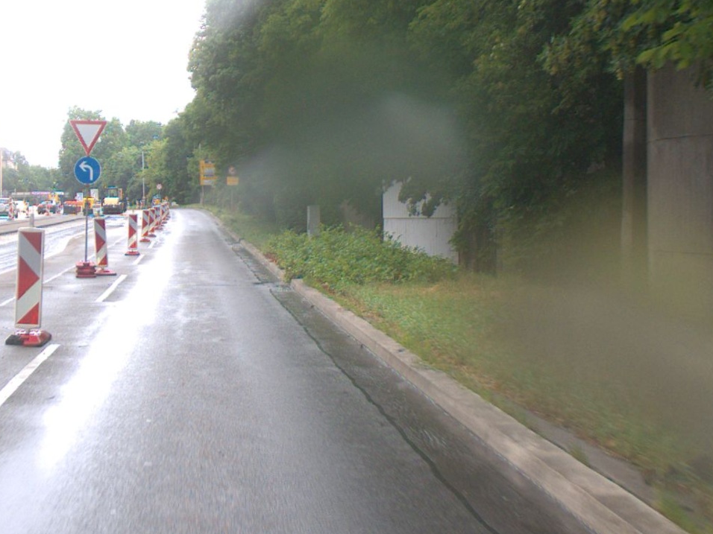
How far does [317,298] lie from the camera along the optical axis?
1974 cm

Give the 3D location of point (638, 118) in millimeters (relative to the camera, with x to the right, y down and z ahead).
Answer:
(4540, -2311, 20059)

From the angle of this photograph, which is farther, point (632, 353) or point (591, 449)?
point (632, 353)

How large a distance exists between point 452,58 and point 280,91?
20.6 metres

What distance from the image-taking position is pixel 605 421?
25.5ft

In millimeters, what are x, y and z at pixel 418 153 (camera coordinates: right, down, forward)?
(1288, -2258, 25293)

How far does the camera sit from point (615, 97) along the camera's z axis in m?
20.8

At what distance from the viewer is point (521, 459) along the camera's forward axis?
760 cm

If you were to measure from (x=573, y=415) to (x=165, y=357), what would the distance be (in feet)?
17.2

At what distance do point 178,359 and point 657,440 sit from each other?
6079 mm

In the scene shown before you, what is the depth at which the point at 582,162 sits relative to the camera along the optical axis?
849 inches

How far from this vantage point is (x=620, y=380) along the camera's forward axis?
8886 millimetres

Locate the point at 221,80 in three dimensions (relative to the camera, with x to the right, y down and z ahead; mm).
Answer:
(-5798, -7703, 51601)

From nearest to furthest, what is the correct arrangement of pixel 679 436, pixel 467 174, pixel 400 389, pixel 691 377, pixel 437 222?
pixel 679 436
pixel 691 377
pixel 400 389
pixel 467 174
pixel 437 222

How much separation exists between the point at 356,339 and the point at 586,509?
29.7ft

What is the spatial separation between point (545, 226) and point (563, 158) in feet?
3.81

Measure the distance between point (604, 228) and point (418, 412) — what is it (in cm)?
1372

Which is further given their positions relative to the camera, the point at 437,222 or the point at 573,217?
the point at 437,222

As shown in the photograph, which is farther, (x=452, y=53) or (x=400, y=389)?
(x=452, y=53)

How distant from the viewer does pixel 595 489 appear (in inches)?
252

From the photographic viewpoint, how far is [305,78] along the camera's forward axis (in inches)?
1563

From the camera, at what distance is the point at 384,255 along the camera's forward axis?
22.3 metres

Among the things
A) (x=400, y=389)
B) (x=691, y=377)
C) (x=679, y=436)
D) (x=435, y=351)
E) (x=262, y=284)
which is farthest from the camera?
(x=262, y=284)
